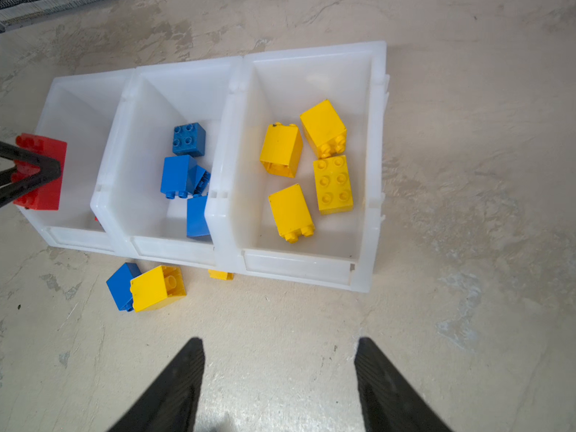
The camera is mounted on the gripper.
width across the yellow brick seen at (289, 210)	3.2 centimetres
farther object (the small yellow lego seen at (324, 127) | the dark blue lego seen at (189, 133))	the dark blue lego
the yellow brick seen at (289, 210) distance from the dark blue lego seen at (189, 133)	15.7 centimetres
